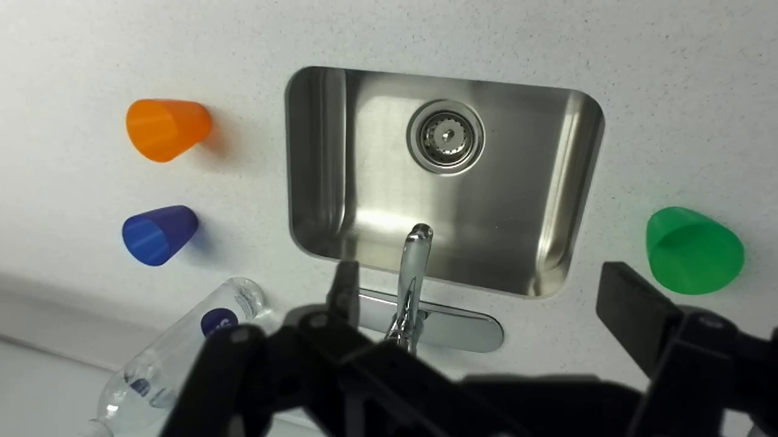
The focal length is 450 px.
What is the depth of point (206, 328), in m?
0.592
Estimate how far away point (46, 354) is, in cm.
77.6
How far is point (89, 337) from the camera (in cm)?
79.5
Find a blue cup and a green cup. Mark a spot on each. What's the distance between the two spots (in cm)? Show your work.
Blue cup: pixel (160, 234), depth ≈ 60.9 cm
Green cup: pixel (693, 250), depth ≈ 45.8 cm
Gap across the image ≈ 62.5 cm
Depth gap = 60.9 − 45.8 = 15.1 cm
Distance = √(gap across the image² + depth gap²) = √(62.5² + 15.1²) = 64.3 cm
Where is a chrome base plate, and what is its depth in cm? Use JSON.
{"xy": [462, 331], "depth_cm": 62.8}
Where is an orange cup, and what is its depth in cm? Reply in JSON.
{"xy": [167, 129], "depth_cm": 54.3}
